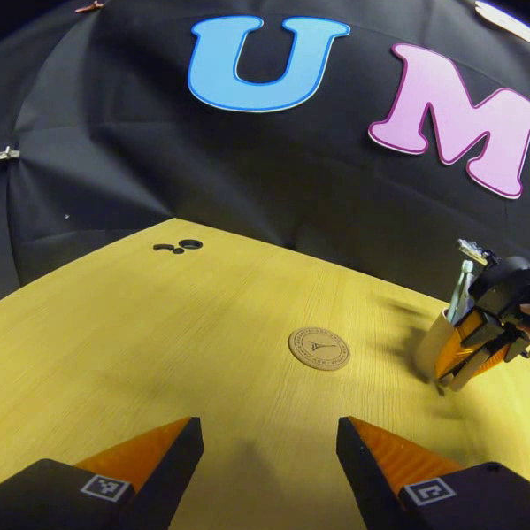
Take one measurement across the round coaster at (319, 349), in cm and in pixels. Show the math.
Actual size ≈ 9.4 cm
Edge pixels: (288, 340), (351, 357)
Apparent size = √((351 − 288)² + (357 − 340)²) = 65 px
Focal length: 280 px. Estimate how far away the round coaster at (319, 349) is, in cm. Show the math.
Depth = focal length × actual size ÷ apparent size = 280 × 9.4 ÷ 65 = 40.5 cm
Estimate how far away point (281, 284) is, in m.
0.526
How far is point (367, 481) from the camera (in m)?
0.090
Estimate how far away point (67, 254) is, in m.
0.606
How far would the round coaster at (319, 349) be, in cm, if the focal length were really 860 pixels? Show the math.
Depth = focal length × actual size ÷ apparent size = 860 × 9.4 ÷ 65 = 124.4 cm
